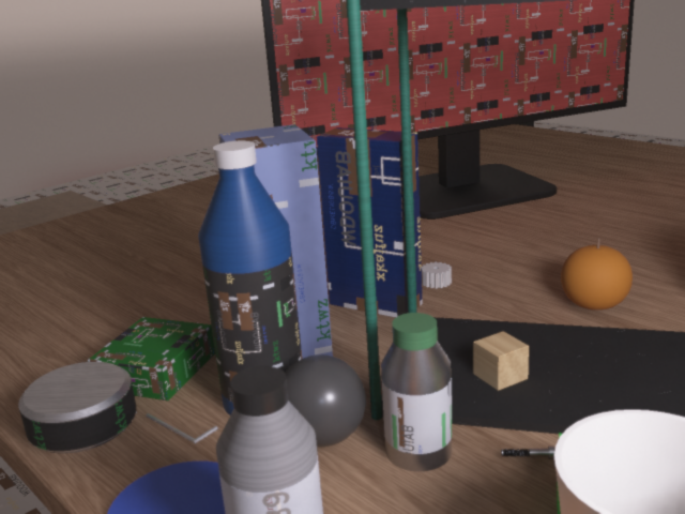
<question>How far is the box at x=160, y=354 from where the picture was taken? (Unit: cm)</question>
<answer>64.4 cm</answer>
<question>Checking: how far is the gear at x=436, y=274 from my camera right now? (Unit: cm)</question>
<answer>79.9 cm</answer>
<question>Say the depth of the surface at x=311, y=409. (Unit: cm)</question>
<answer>52.5 cm</answer>
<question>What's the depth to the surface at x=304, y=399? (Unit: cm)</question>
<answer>52.6 cm</answer>
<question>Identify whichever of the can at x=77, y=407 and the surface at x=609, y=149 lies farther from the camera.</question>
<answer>The surface at x=609, y=149</answer>
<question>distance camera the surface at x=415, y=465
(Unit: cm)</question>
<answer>52.5 cm</answer>
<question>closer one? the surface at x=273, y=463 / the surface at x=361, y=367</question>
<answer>The surface at x=273, y=463</answer>
